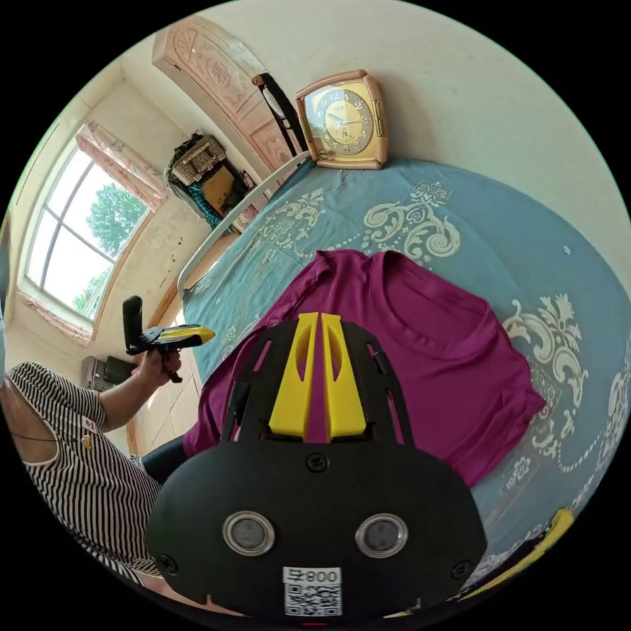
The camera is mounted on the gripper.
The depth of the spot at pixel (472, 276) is 27 cm.
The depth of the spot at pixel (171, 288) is 249 cm.
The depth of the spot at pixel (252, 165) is 138 cm.
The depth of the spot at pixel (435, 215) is 35 cm.
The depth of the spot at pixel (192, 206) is 165 cm.
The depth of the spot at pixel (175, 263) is 236 cm.
